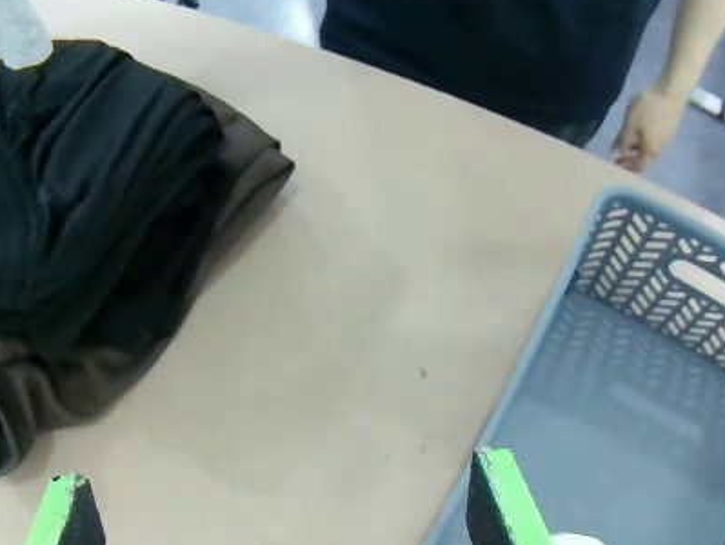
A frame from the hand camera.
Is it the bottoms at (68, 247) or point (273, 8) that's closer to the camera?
bottoms at (68, 247)
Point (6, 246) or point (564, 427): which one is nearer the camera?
point (6, 246)
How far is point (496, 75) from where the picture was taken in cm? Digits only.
66.7
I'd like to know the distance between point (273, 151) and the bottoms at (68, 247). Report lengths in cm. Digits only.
19.3
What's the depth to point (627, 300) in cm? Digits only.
47.5
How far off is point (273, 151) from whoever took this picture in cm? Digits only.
50.2
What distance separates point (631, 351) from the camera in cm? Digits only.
47.7
